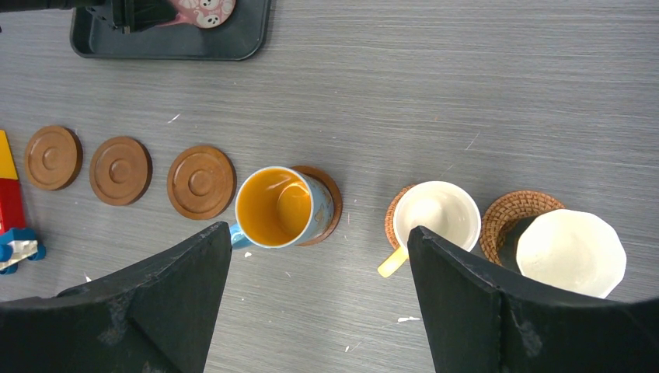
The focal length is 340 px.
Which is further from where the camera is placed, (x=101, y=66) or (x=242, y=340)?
(x=101, y=66)

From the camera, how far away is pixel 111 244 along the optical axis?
20.84 inches

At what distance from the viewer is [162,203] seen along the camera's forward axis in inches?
20.24

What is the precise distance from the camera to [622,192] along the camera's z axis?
1.266ft

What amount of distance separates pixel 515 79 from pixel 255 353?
0.50m

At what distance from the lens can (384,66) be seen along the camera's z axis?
1.493 feet

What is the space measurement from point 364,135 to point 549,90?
233 mm

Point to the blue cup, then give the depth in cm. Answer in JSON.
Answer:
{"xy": [284, 206], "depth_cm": 45.0}

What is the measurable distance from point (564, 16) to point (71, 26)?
728 millimetres

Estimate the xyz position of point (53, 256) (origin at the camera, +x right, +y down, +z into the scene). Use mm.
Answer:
(-452, 109, 552)

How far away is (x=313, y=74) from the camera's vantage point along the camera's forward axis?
1.561 ft

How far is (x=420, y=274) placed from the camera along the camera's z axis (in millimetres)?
132

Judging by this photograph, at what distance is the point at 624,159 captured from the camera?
388 mm

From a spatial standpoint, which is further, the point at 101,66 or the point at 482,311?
the point at 101,66

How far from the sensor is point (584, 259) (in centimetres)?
29.4

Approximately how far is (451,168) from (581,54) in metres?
0.21

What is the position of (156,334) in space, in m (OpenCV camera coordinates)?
(-0.042, 0.036, 0.084)

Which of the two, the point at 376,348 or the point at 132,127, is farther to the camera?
the point at 132,127
